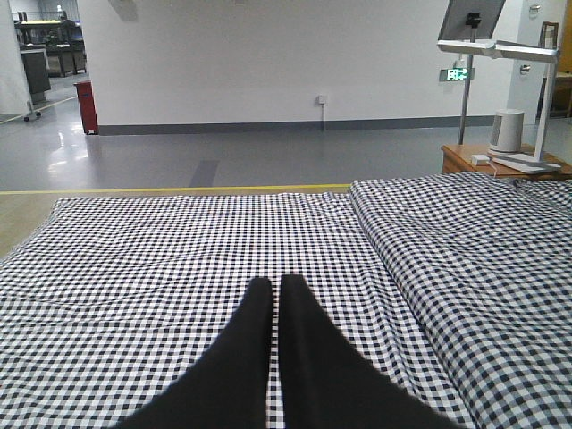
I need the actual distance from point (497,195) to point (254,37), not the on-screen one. 353.5 centimetres.
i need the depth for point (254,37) 430.1 centimetres.
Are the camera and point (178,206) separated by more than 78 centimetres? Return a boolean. True
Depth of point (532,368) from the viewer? 62.0 centimetres.
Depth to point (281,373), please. 10.8 centimetres.
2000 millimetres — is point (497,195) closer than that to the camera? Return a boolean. True
